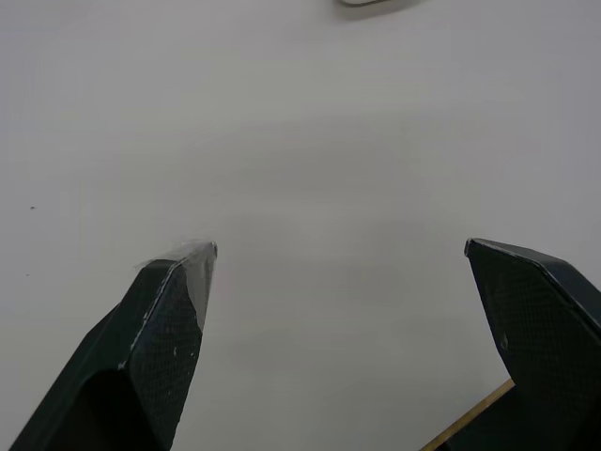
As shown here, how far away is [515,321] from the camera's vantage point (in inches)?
3.08

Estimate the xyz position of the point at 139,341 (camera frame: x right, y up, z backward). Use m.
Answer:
(-0.025, -0.018, -0.059)

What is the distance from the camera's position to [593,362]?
0.189 ft

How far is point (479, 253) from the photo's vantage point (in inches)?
3.75

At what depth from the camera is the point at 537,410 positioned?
2.77 inches

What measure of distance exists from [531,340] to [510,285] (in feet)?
0.039

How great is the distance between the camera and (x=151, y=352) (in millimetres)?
62

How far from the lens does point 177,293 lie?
0.238ft

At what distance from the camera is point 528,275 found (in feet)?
0.239

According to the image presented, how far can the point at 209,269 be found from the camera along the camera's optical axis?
9.7cm

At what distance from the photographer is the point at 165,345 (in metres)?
0.067

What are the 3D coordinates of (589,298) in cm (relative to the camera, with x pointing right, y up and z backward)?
(5.0, -1.2, -6.3)

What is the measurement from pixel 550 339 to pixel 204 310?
2.90 inches

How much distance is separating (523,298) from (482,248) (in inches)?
0.82

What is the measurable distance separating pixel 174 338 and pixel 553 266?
0.242 ft

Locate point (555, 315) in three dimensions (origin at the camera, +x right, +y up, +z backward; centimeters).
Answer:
(4.6, -1.5, -6.5)
